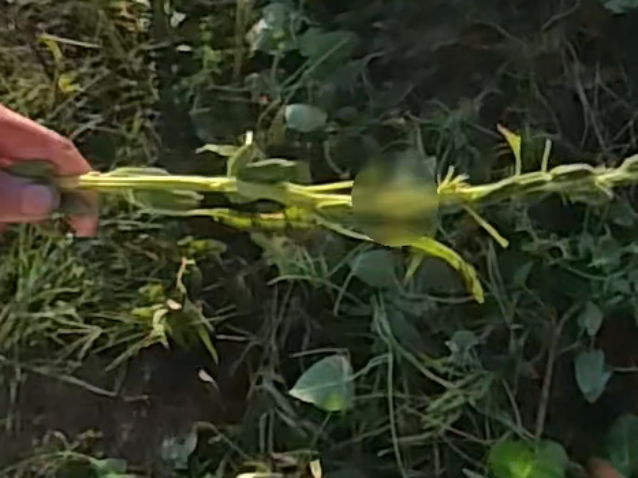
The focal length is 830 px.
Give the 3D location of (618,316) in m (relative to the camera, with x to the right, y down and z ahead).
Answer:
(0.344, 0.089, 0.958)

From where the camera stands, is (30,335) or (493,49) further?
(30,335)

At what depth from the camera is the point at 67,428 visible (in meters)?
1.273

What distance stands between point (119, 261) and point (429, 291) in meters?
0.534

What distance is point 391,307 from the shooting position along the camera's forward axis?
1125mm

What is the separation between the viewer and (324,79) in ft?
4.340

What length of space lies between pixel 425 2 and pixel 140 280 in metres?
0.625

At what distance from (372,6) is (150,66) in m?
0.431

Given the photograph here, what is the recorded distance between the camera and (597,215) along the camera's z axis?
3.236 feet

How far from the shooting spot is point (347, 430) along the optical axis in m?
1.115

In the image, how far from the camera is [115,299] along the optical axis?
1.325 metres

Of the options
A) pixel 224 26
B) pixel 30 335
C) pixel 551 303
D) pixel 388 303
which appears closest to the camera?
pixel 551 303

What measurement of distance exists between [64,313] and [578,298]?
2.552ft

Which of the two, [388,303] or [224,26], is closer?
[388,303]

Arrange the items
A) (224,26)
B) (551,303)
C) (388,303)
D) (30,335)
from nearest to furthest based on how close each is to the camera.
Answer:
(551,303) < (388,303) < (30,335) < (224,26)

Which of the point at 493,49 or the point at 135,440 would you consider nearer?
the point at 493,49

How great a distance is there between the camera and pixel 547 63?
1.063m

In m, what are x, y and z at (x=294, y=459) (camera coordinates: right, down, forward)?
(-0.031, 0.278, 1.047)

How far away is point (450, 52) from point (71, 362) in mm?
719

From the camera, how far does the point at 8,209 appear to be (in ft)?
1.186

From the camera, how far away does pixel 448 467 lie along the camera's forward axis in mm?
1058

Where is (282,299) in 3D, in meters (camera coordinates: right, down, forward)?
(-0.055, 0.090, 1.233)

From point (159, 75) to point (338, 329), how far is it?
60.5 cm
